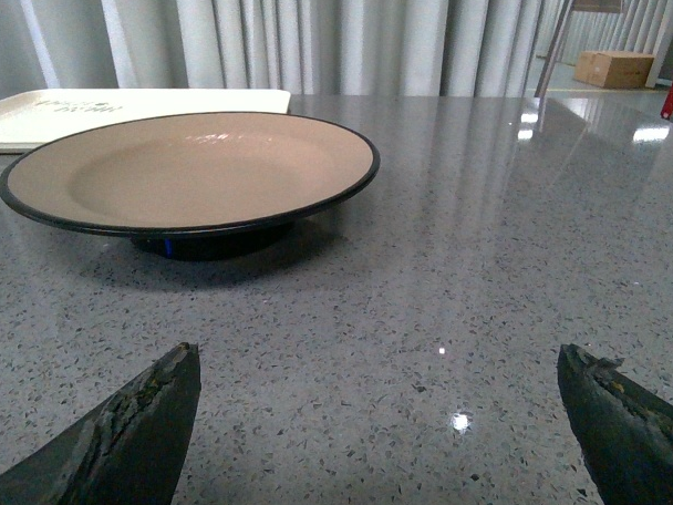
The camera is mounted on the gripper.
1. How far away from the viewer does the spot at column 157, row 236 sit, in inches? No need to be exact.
8 inches
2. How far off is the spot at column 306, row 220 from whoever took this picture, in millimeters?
315 millimeters
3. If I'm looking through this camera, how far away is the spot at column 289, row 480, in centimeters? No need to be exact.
15 centimeters
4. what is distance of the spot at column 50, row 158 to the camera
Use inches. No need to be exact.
11 inches
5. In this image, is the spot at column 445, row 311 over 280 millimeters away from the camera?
no
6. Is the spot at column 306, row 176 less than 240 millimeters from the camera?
no
